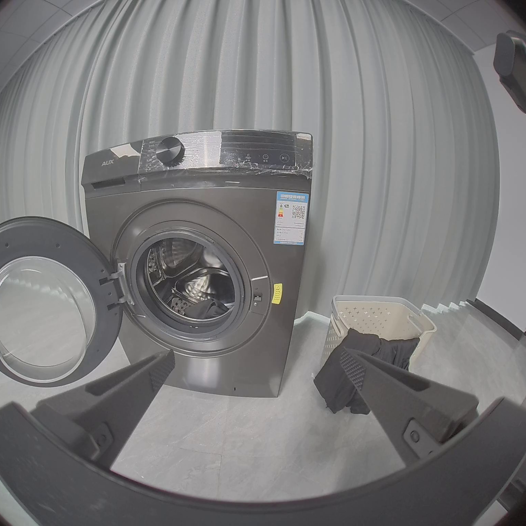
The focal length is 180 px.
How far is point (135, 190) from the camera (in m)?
0.35
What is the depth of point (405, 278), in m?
0.98
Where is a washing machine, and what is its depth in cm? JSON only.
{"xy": [189, 263], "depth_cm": 73.6}
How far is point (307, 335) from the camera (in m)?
0.94
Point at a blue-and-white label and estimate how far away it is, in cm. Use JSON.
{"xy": [291, 209], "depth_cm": 35.5}
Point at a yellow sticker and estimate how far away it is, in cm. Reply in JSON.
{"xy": [278, 285], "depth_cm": 41.1}
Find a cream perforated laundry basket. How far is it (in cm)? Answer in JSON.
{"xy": [392, 318], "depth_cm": 66.5}
